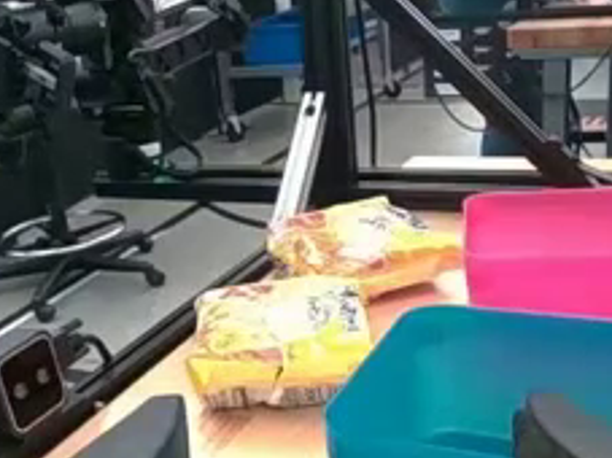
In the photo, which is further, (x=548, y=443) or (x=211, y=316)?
(x=211, y=316)

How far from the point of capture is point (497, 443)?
1.394 feet

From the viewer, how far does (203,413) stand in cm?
48.6

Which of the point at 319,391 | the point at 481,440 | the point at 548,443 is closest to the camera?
the point at 548,443

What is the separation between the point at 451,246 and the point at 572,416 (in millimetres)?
528

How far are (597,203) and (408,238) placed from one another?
128mm

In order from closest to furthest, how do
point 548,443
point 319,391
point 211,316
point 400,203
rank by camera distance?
point 548,443 → point 319,391 → point 211,316 → point 400,203

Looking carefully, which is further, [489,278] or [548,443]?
[489,278]

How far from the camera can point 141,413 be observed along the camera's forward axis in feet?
0.316

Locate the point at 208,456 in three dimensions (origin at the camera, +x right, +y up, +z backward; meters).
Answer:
(-0.050, -0.117, -0.442)

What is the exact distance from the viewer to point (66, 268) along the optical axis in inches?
120.83

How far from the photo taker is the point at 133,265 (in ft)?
9.792

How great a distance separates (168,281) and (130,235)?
0.361 meters

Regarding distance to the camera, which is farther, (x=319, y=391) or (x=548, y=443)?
(x=319, y=391)

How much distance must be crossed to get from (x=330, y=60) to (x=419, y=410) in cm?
43.5

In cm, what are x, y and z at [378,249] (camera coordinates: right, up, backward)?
(5.0, -1.5, -61.2)

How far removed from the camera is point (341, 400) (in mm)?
366

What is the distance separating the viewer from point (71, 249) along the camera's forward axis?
10.193ft

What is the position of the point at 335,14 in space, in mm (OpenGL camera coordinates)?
(25, 186, -782)

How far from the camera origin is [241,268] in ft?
2.309

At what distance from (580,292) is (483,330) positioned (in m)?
0.095

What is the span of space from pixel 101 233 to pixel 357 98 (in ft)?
8.428

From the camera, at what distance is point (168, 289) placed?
287.9cm
